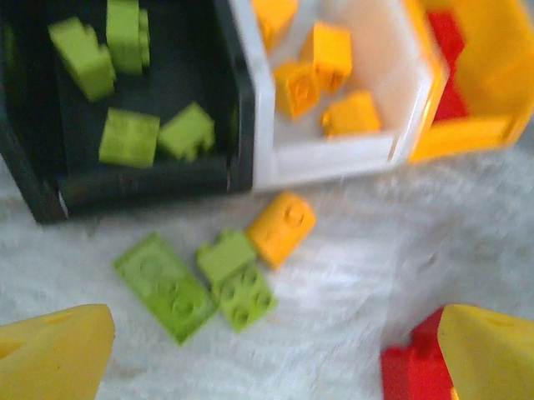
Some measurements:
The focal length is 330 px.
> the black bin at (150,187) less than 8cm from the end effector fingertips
no
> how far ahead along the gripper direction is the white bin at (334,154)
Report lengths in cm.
14.4cm
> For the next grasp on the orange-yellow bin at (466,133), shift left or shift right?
right
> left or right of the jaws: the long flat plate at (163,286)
left
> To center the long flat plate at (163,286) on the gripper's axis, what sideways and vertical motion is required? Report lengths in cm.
left 6.8cm and down 6.1cm
